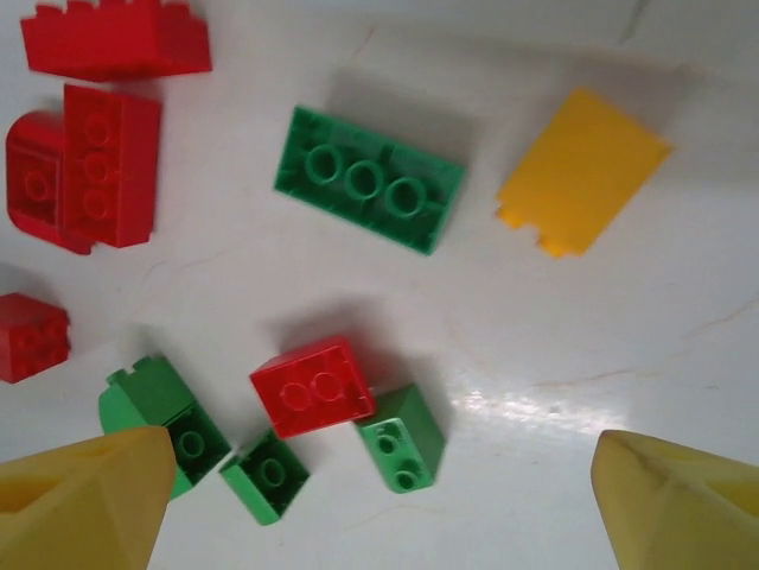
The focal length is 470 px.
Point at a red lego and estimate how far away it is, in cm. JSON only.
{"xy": [312, 388], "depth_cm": 19.2}
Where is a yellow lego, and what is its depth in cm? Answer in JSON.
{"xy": [594, 154], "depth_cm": 13.2}
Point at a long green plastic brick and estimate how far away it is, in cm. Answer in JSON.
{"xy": [377, 183], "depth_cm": 16.4}
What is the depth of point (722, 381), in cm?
16.4
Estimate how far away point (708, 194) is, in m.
0.151
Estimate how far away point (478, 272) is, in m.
0.180
